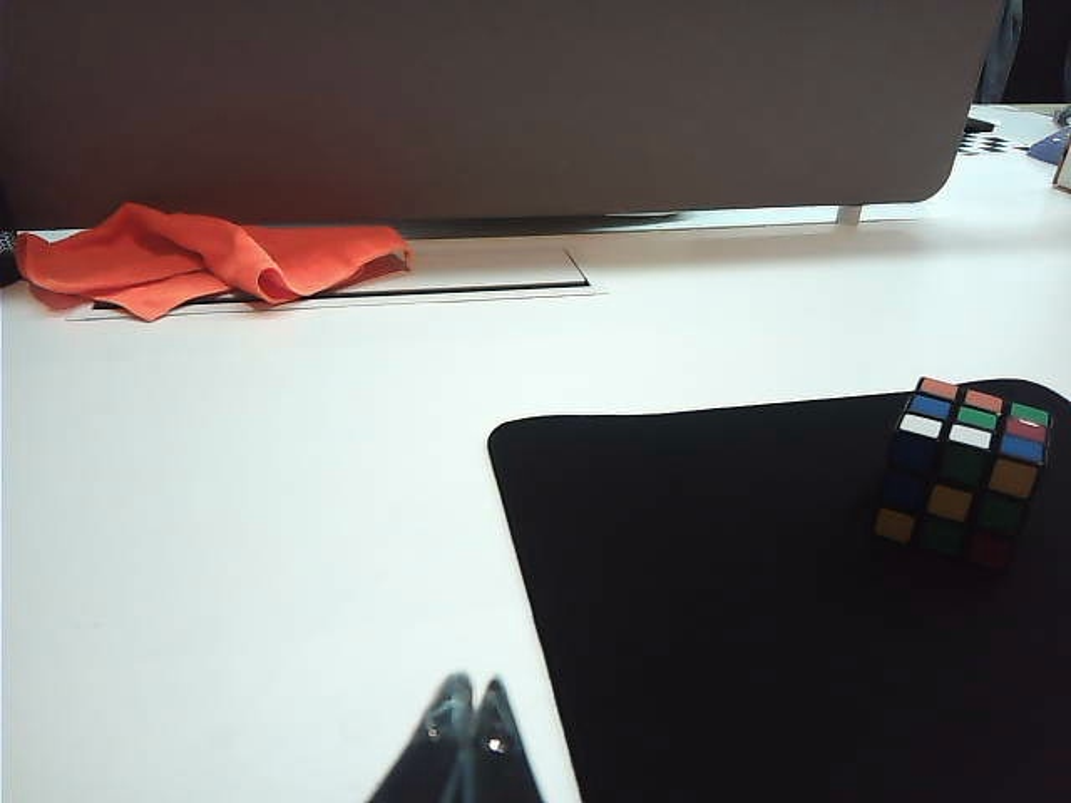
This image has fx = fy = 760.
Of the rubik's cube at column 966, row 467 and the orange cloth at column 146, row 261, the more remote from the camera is the orange cloth.
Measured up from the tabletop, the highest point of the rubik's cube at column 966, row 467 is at 6.3 centimeters.
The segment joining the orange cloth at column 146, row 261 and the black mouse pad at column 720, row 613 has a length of 53.5 centimeters.
